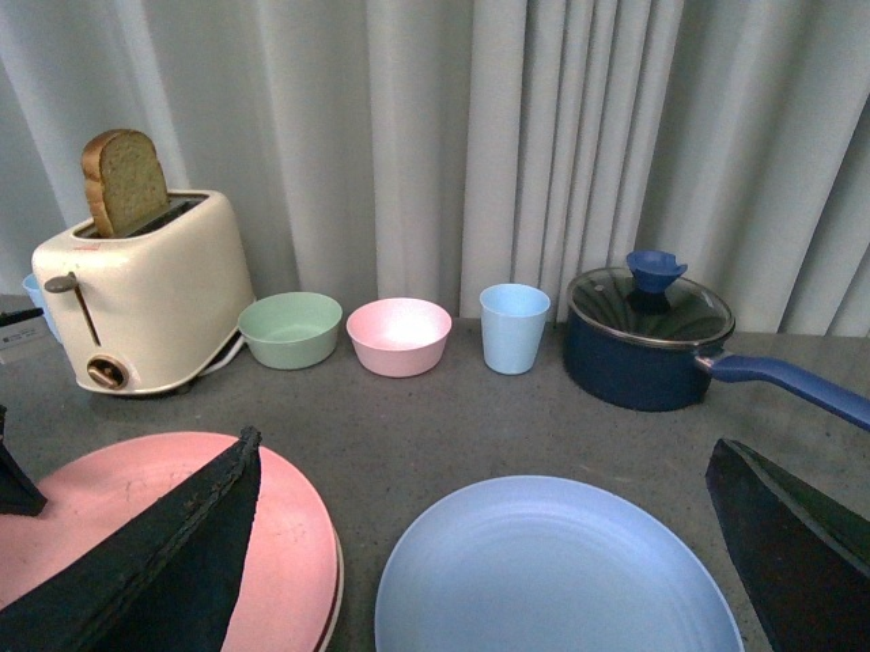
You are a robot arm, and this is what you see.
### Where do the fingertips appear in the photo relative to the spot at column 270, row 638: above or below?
above

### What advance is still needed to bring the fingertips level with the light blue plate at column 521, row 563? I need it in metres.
0.177 metres

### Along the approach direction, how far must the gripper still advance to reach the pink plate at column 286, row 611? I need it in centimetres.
13.4 centimetres

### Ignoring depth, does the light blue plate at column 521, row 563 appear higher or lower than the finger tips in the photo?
lower

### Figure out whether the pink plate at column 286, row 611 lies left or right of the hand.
left

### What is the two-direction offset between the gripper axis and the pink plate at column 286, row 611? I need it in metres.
0.105 metres left and 0.261 metres down

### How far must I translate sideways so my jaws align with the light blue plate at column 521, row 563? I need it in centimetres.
5.3 centimetres right

